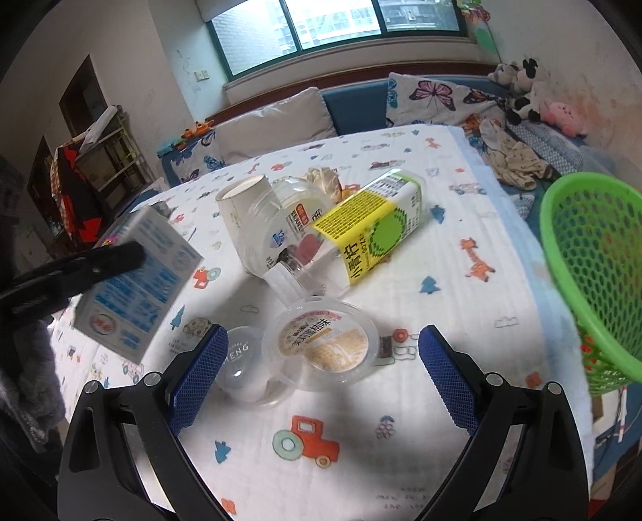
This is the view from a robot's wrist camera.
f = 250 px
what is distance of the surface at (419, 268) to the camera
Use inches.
7.9

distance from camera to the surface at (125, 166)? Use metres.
1.526

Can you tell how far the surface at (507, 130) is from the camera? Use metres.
0.796

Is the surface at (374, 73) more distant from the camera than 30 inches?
yes

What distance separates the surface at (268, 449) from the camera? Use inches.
4.9

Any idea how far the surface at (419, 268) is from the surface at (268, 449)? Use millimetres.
184

